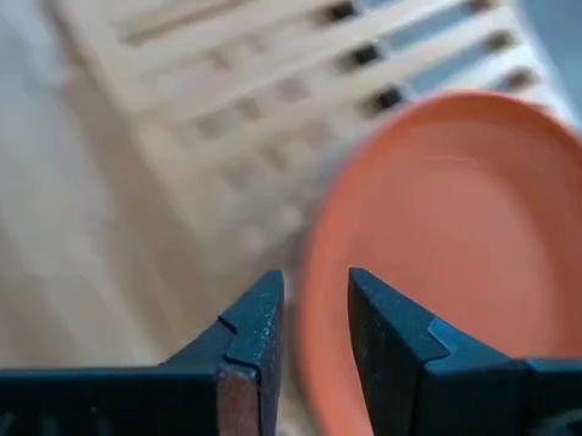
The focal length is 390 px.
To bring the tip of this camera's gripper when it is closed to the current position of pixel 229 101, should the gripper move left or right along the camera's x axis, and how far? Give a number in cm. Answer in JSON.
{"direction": "left", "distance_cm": 3.7}

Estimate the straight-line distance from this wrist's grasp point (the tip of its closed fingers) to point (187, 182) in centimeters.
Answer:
9.3

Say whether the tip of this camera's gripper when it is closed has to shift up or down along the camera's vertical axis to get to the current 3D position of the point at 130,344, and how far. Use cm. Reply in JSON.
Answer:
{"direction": "down", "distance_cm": 8.3}

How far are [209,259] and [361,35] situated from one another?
21.5 cm

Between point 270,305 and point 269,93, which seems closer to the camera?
point 270,305

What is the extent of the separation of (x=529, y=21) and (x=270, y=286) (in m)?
2.218

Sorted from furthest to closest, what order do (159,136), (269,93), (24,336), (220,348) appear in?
1. (24,336)
2. (269,93)
3. (159,136)
4. (220,348)

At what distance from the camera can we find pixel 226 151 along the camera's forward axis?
0.184 m

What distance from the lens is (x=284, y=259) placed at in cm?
36.4

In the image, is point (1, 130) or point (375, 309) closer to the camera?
point (375, 309)

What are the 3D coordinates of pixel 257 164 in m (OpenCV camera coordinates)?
(-0.031, -0.050, 0.367)

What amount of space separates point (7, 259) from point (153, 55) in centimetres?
21.6

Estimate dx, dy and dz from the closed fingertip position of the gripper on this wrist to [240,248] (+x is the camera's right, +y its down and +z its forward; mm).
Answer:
(-53, 9, 243)

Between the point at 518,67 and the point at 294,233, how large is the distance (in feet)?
0.706

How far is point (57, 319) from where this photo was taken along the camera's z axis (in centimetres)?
29.6

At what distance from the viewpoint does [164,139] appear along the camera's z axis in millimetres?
175

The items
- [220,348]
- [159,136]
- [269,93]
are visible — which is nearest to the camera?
[220,348]

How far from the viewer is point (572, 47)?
1881mm

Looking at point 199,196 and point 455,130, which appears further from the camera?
point 199,196

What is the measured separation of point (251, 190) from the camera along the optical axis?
14.23 inches

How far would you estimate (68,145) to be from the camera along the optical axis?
31.3cm

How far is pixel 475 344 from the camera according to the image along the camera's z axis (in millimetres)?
66

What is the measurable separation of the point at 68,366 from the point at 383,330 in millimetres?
302

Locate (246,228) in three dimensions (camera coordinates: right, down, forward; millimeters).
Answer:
(-40, 9, 356)

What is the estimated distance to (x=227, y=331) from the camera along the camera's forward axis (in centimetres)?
6.8

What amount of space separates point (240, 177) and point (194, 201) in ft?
0.157

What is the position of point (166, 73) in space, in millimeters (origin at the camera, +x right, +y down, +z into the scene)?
(-57, -67, 179)
